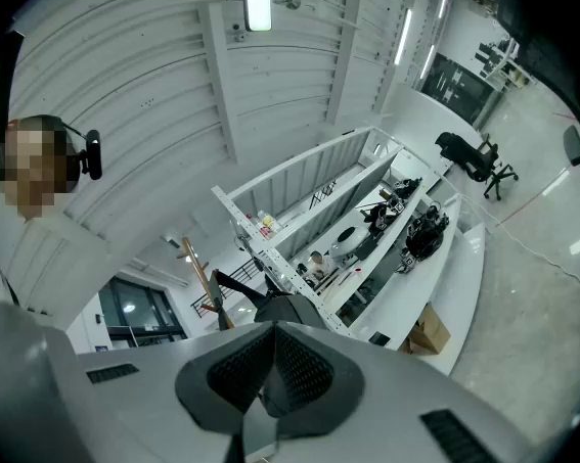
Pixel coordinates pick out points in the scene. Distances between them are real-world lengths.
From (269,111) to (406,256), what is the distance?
2.301 m

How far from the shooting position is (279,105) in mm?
1826

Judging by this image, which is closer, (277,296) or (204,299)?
(277,296)

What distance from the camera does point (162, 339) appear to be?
334.5 centimetres

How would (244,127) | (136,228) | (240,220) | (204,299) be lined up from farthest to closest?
(204,299) → (244,127) → (136,228) → (240,220)

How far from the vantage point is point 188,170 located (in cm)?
154.1

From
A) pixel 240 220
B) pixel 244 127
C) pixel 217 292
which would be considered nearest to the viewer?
pixel 217 292

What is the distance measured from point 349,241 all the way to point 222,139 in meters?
1.779

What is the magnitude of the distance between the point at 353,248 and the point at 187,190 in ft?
6.450

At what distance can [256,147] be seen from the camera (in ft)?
6.838

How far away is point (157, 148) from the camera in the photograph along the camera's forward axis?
43.59 inches

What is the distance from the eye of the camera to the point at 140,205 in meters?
1.282

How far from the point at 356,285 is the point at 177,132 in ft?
6.440

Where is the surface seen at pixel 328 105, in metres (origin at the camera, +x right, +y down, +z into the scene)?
(0.751, -2.304, 2.418)

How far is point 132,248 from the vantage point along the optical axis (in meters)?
1.278

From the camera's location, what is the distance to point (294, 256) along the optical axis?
1.404 metres

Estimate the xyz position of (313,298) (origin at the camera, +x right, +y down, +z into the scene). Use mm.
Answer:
(108, 297, 647)

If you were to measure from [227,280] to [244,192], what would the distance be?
580 millimetres

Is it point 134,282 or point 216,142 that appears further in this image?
point 134,282

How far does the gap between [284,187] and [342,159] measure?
939mm

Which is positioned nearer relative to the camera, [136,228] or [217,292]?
[217,292]

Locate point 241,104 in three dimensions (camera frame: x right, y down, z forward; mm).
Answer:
(-513, -1471, 1461)

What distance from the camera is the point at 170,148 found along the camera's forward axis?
3.976ft
